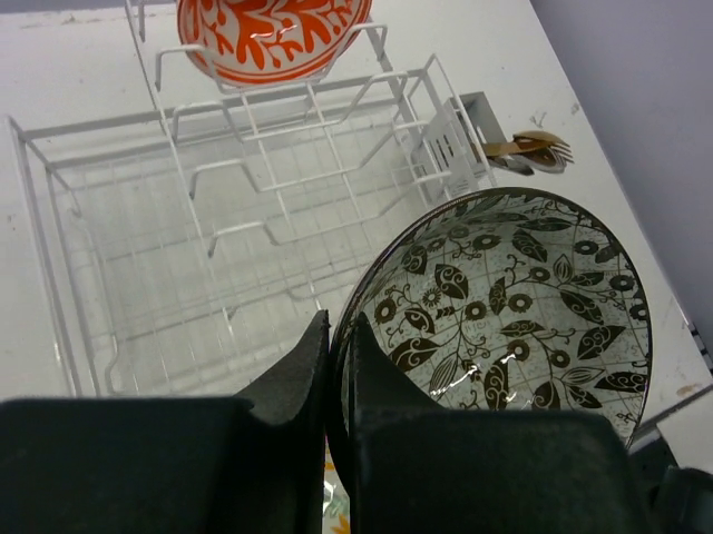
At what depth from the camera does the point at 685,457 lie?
22.31 inches

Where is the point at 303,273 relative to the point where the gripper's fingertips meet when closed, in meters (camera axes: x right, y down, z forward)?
(-0.060, -0.021, 0.349)

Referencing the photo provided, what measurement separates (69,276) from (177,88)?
0.251m

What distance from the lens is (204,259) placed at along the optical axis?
472 millimetres

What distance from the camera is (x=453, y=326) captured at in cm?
17.9

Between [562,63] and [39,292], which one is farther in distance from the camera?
[562,63]

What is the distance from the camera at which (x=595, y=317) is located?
0.532 feet

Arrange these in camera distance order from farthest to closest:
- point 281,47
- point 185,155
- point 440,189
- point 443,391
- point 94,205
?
1. point 440,189
2. point 185,155
3. point 94,205
4. point 281,47
5. point 443,391

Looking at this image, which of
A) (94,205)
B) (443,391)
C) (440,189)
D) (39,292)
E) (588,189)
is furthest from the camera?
(588,189)

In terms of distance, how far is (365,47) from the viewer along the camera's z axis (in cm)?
60.6

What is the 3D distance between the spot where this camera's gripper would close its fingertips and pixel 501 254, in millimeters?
71

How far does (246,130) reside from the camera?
1.724 feet

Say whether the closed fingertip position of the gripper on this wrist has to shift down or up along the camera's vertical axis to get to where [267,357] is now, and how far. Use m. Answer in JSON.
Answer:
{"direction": "down", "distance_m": 0.069}

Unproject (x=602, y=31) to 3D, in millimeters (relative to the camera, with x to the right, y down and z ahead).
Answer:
(375, -376, 675)

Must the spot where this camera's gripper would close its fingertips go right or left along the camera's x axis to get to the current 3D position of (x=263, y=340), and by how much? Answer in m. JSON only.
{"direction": "left", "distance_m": 0.099}

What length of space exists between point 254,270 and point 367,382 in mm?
415

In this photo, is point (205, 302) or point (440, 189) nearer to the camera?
point (205, 302)

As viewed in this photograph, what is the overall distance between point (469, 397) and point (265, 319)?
33.0 centimetres

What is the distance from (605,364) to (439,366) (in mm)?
62

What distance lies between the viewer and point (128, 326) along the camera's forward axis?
1.427ft

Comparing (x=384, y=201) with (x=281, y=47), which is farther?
(x=384, y=201)

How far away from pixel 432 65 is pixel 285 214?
0.326 metres

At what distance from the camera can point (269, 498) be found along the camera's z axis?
0.065m

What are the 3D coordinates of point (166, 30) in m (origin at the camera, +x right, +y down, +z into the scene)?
(-0.243, -0.296, 0.529)

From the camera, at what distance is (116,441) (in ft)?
0.107

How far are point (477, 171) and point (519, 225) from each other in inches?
12.47

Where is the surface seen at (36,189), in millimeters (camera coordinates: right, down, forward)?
(-340, -84, 446)
